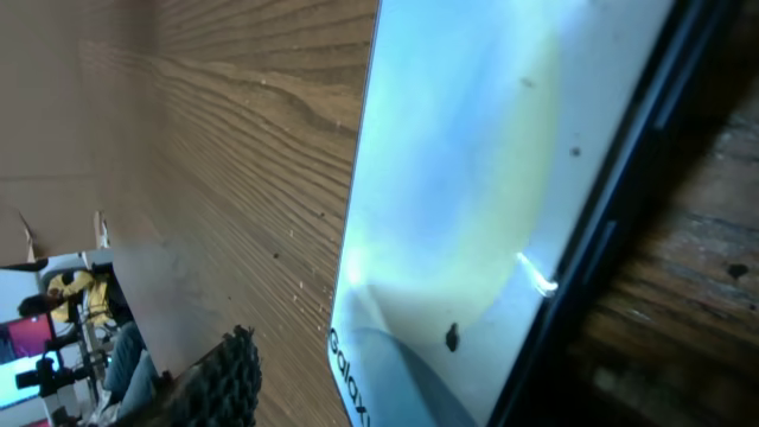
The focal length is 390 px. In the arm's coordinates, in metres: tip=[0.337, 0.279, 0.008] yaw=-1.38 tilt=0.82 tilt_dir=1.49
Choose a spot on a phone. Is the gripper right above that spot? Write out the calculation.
Phone: pixel (525, 90)
Spot straight below the gripper: (406, 335)
Gap right in the picture ≈ 0.029 m
Gap up in the picture ≈ 0.061 m
Picture right, in the arm's axes = (cos(yaw), sin(yaw)) = (cos(-1.38), sin(-1.38)) = (0.190, -0.982)
Picture up, in the arm's axes = (-sin(yaw), cos(yaw)) = (0.982, 0.190)
Move = gap right × picture right + gap up × picture up = 0.029 × (0.190, -0.982) + 0.061 × (0.982, 0.190) = (0.065, -0.017) m
Goal = tip + move = (0.337, 0.279) + (0.065, -0.017) = (0.402, 0.262) m
Length of the move = √(0.065² + (-0.017)²) = 0.067 m
Lined up (within 0.02 m)? 0.067 ≥ 0.02, so no
